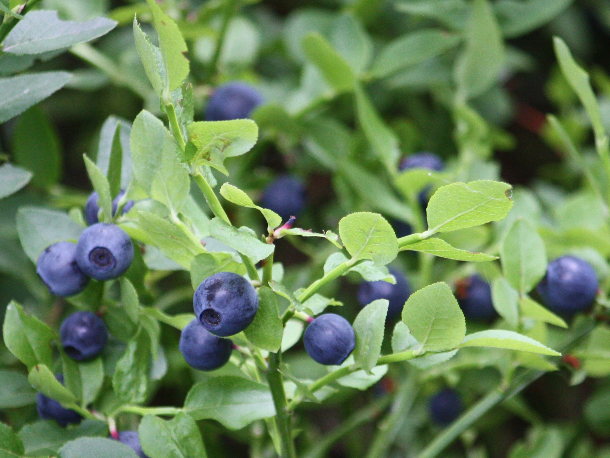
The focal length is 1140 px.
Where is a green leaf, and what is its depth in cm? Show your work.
Position in the image: (52, 32)
Edges: (3, 41), (115, 24)
Size in pixels = sqrt((115 - 3)^2 + (41 - 24)^2) = 113 px
Actual size: about 1.7 cm
Distance = focal length * actual size / size in pixels = 1140 * 1.7 / 113 = 17.2 cm
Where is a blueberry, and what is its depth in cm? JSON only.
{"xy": [225, 304], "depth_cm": 14.9}
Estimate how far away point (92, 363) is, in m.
0.18
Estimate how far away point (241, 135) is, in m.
0.15
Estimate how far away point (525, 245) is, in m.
0.19
